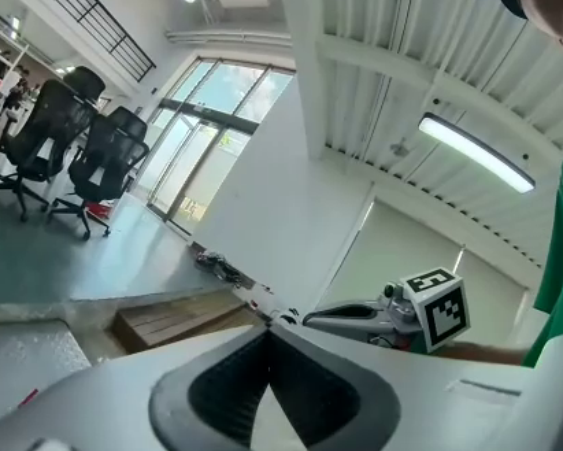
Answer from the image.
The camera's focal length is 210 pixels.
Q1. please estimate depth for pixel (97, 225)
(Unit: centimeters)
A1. 176.9 centimeters.

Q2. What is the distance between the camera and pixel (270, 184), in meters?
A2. 3.418 meters.

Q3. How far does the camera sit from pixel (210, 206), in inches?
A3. 139.6 inches.

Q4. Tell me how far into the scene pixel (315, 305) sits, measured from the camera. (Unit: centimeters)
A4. 295.4 centimeters.

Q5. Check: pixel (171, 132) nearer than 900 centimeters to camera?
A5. Yes.

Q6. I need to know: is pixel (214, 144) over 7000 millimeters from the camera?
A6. No.

